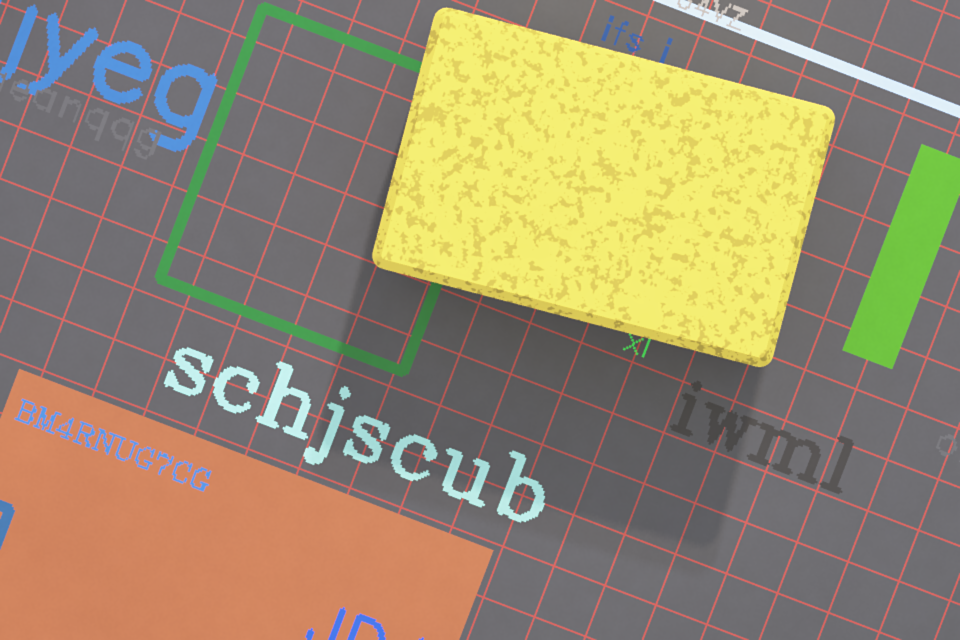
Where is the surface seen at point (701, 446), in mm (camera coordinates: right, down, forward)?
(49, 28, 549)

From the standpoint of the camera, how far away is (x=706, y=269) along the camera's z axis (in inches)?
20.26

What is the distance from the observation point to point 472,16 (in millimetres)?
515

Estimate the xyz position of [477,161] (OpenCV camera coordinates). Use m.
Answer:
(-0.001, -0.033, 0.514)

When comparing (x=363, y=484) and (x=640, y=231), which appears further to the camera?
(x=363, y=484)

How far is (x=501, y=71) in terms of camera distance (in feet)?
1.69

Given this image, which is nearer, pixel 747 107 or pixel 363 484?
pixel 747 107

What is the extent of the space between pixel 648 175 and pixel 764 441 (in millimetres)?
72

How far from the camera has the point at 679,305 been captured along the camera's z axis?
1.689ft

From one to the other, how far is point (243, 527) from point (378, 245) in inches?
3.02

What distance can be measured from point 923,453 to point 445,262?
0.12 m

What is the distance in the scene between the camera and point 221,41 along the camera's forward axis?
1.797 feet

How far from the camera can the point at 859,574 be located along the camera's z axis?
1.802 feet

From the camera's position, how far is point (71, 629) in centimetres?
55.0

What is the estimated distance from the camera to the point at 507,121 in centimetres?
51.4

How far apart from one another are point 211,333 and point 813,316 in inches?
5.25
